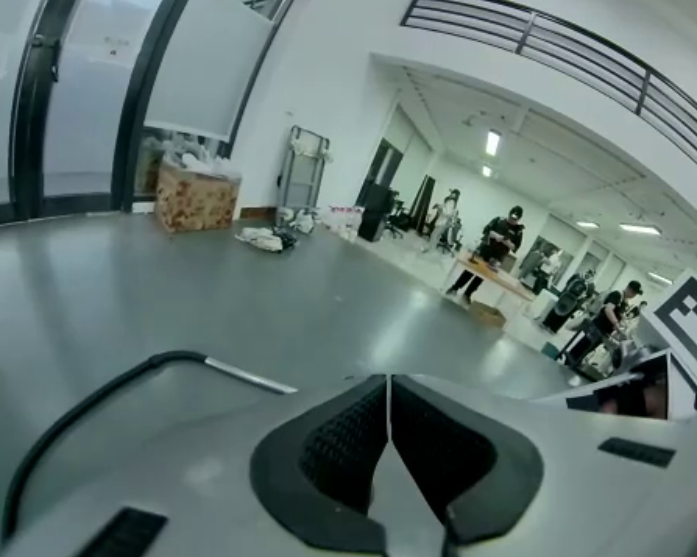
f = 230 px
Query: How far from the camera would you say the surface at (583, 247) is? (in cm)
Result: About 456.0 cm
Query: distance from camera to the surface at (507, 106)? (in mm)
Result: About 2189 mm
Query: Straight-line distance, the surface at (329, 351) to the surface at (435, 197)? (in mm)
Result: About 6123 mm
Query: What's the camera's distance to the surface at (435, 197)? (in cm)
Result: About 611.7 cm
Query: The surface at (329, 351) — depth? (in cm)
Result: About 124.2 cm
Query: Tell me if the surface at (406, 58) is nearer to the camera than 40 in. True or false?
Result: False
